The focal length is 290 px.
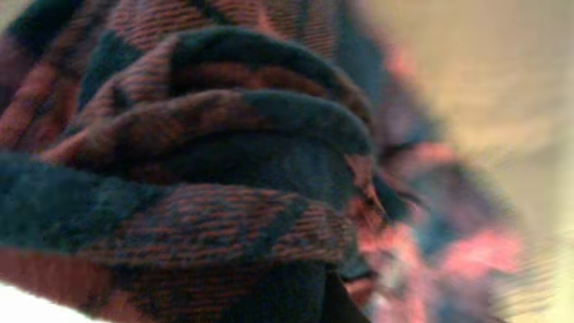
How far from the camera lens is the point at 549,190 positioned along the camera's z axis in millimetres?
309

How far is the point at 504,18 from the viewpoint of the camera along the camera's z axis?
26.3 centimetres

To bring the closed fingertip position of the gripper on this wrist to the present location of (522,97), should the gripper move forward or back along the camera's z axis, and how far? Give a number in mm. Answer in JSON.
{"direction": "forward", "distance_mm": 188}

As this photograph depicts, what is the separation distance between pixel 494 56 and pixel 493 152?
3.49 inches

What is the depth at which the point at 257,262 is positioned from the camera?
0.063m

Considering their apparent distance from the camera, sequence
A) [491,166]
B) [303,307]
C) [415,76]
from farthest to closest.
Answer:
[491,166]
[415,76]
[303,307]

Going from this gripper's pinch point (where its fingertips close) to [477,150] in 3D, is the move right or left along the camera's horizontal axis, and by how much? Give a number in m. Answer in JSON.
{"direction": "right", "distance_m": 0.175}

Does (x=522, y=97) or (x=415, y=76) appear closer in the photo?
(x=415, y=76)

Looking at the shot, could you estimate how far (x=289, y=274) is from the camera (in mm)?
62

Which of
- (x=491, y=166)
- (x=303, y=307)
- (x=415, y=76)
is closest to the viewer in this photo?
(x=303, y=307)

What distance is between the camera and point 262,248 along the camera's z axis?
0.205 feet

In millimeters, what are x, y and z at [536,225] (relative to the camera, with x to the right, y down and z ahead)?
(266, 69, 303)

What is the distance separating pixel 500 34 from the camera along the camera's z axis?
0.862 ft

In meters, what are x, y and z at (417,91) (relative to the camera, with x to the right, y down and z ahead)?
(0.105, -0.054, 0.229)

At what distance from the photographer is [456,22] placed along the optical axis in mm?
240

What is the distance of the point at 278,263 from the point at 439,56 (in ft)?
0.788

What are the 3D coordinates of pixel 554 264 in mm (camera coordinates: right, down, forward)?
(298, 115, 318)

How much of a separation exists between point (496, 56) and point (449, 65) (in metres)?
0.062

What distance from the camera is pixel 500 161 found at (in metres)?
0.276

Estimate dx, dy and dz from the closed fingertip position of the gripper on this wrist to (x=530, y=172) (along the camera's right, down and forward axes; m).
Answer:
(0.254, -0.022, 0.202)

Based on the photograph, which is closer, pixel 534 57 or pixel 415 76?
pixel 415 76

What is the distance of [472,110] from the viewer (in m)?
0.257

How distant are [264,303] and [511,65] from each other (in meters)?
0.329

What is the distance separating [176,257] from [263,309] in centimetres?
2.0

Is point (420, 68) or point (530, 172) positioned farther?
point (530, 172)

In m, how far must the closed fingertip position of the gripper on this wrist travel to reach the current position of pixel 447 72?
0.227

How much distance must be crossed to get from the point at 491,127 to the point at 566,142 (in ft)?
0.401
